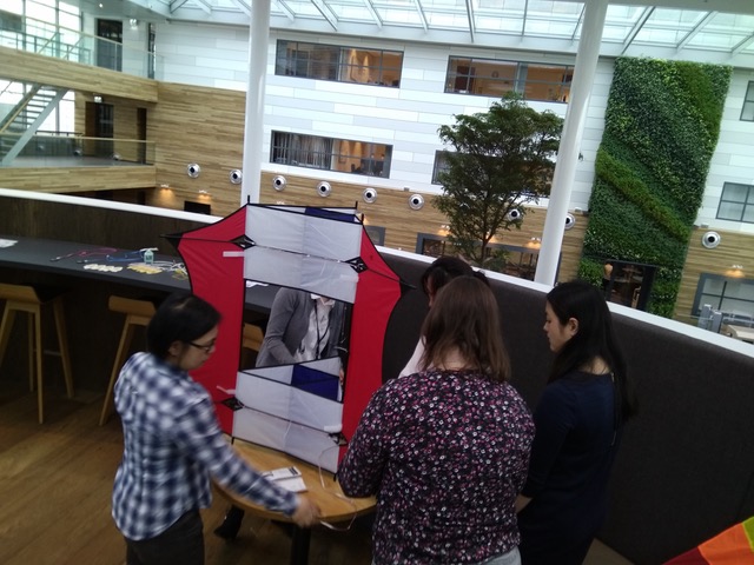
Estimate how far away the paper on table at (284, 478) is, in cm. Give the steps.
Edges: (263, 475), (302, 475)
Actual size ≈ 12.7 cm
Size in the image = 302 - 263 = 39 px
Focal length ≈ 510 px
Distance = focal length * actual size / size in the image = 510 * 12.7 / 39 = 166.1 cm
